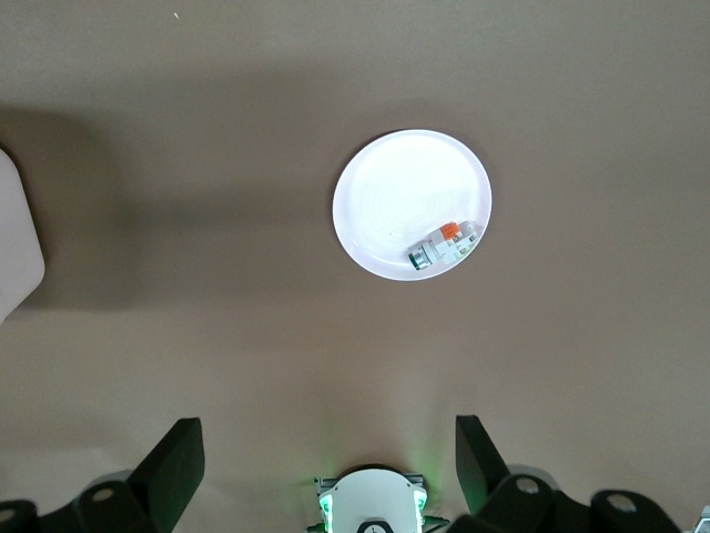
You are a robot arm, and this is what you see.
### i need the depth for the box at column 16, row 239
~0.463m

### Compare the depth of pixel column 341, row 268 and pixel column 494, row 488; which is closer to the camera?
pixel column 494, row 488

### please estimate depth for pixel column 163, row 174
~0.490m

### What is the depth value of pixel column 639, row 111?
~0.470m

### what depth is pixel column 454, row 237 at
~0.499m

### More than 0.37m between the camera and pixel column 364, row 229? Write 1 for yes and 0 for no.
1

